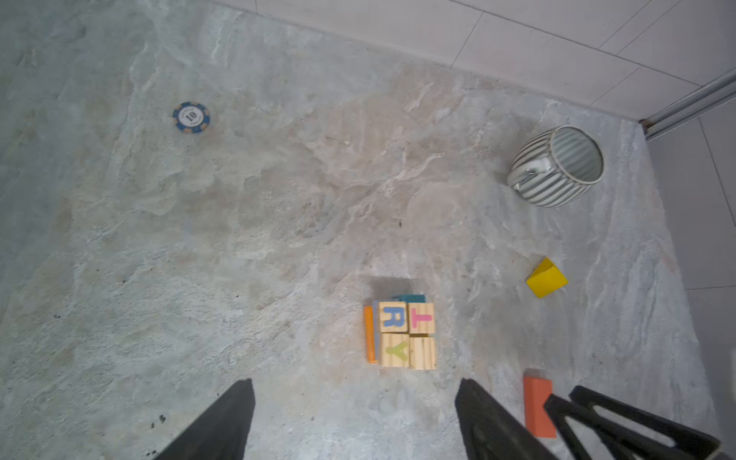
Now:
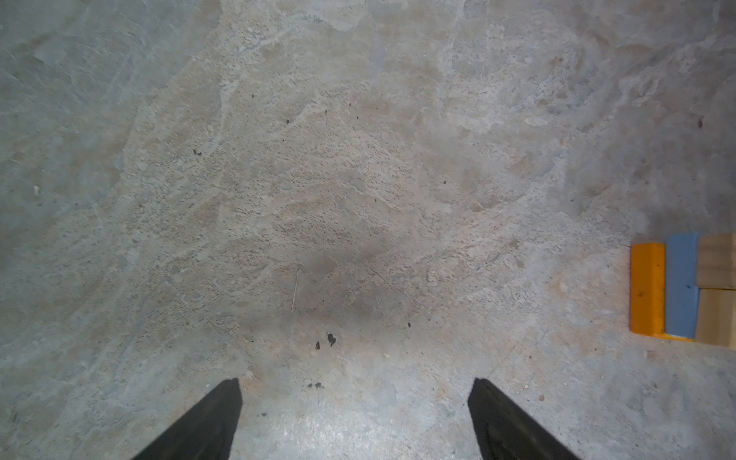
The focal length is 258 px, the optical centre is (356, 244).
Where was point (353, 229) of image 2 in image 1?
[174, 342]
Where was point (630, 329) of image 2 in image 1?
[367, 359]
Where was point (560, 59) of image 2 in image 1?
[309, 203]
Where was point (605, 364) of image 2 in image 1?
[353, 385]
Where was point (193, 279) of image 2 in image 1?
[57, 403]
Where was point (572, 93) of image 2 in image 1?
[319, 222]
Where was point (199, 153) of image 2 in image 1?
[58, 316]
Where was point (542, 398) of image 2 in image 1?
[312, 418]
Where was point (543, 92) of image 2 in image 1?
[299, 226]
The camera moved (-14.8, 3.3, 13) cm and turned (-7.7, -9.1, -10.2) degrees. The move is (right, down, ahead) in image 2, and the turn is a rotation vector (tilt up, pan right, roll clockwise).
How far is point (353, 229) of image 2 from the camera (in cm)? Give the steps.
Match in image 1: (174, 342)
Lens distortion: small, but non-square pixels can throw off triangulation
Depth ~ 16.6 cm
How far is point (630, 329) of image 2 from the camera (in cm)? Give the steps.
Match in image 1: (367, 359)
Lens distortion: small, but non-square pixels can throw off triangulation
Depth ~ 17.8 cm
